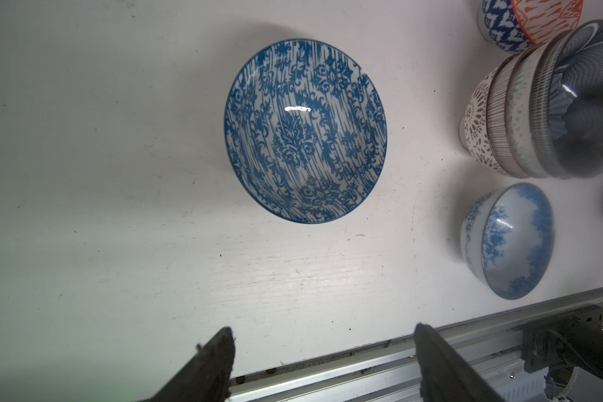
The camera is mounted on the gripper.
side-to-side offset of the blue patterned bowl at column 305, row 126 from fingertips I'd say 20 mm left.
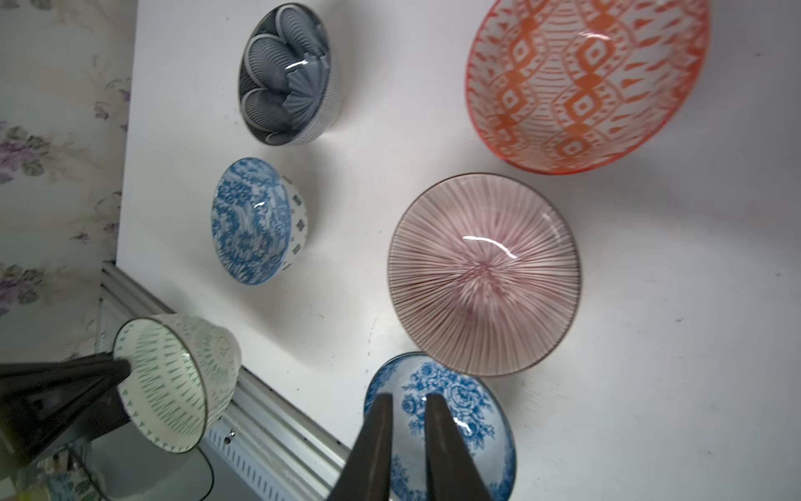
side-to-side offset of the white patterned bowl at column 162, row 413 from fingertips I'd say 223 mm left.
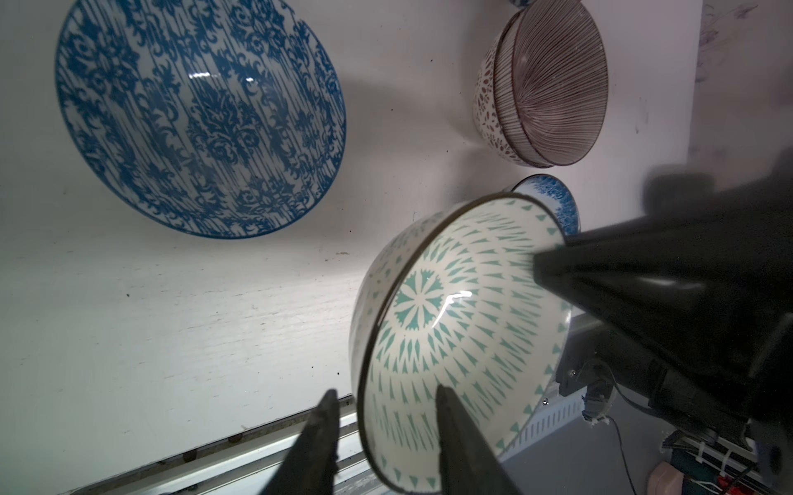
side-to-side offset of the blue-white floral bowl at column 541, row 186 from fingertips I'd say 132 mm right.
